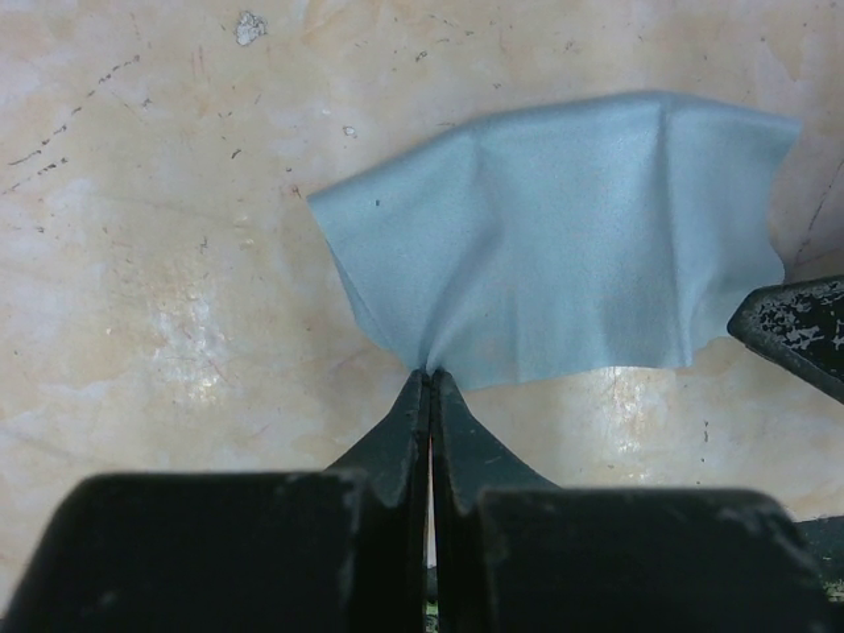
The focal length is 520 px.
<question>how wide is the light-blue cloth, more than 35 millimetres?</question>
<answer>Yes</answer>
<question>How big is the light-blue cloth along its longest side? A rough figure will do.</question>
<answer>120 millimetres</answer>
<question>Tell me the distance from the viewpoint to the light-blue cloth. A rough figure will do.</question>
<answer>140 millimetres</answer>
